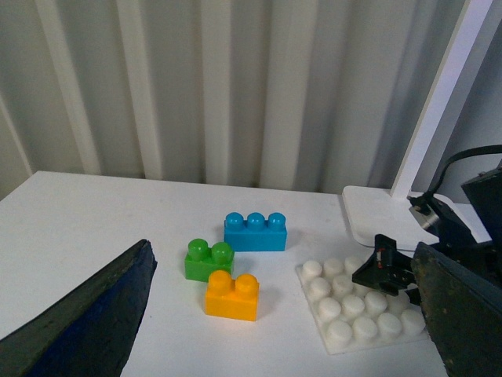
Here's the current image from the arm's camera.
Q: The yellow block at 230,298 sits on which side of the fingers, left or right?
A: Left.
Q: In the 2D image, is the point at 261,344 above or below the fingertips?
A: In the 2D image, the point at 261,344 is below the fingertips.
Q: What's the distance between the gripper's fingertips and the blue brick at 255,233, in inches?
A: Close to 14.8 inches.
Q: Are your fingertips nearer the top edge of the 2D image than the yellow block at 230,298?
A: Yes.
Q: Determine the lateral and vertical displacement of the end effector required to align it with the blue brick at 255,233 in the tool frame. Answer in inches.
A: Move 0.1 inches to the left and 8.8 inches down.
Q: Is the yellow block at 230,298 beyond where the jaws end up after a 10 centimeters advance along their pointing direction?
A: yes
